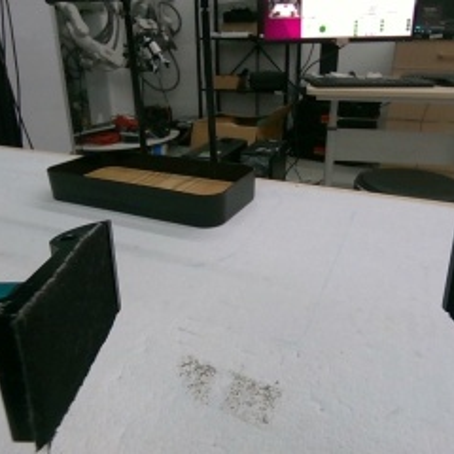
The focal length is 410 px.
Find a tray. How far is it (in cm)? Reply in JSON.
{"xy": [163, 176], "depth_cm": 45.3}
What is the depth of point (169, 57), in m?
3.163
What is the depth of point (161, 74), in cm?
324.9
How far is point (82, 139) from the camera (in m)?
2.597
